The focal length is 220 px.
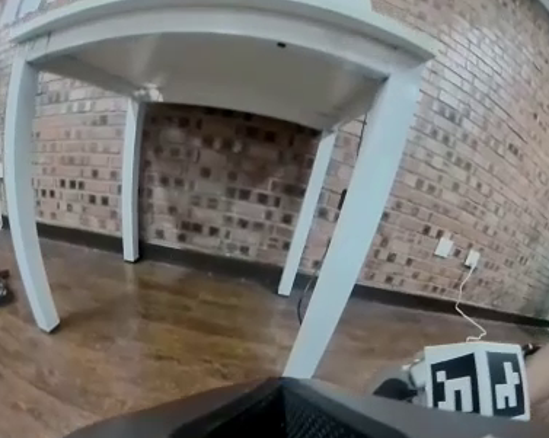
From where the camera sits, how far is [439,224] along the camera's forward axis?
95.7 cm

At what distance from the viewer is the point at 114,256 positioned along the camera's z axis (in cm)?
92.0

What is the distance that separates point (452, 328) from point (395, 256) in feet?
1.856

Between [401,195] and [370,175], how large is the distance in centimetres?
73.9

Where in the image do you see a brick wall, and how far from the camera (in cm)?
(252, 176), 90.7 cm

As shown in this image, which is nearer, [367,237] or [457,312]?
[367,237]

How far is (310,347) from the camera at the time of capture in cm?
39.3

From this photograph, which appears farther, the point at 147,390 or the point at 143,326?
the point at 143,326

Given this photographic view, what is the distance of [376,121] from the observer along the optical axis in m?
0.314

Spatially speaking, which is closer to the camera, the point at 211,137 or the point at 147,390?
the point at 147,390

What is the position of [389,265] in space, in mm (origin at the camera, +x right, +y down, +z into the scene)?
(573, 214, 997)

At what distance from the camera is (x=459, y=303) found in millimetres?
1054

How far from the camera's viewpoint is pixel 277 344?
61.6 cm

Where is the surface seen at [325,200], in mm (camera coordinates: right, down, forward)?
(215, -84, 933)

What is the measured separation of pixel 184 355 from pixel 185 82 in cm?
74.1

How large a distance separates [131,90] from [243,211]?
618 mm

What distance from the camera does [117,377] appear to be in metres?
0.369

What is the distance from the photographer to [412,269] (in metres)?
1.004
